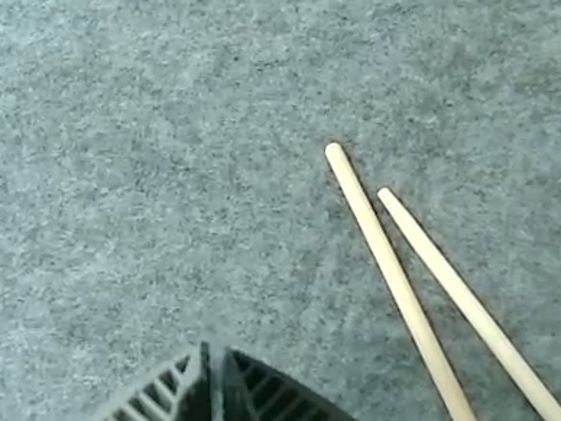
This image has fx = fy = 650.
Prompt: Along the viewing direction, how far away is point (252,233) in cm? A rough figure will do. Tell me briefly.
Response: 21 cm, roughly.

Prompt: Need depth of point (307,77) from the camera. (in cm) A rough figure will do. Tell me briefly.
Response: Depth: 23 cm.

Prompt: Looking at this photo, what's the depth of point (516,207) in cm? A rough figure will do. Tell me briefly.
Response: Roughly 20 cm from the viewpoint.

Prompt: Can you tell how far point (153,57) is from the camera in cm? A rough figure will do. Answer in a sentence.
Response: I'd estimate 24 cm.

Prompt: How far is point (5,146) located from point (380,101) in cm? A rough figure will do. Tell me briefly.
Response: roughly 13 cm

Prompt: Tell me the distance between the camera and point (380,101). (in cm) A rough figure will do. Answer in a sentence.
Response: I'd estimate 22 cm.

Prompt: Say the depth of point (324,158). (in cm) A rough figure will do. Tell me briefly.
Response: Approximately 21 cm.

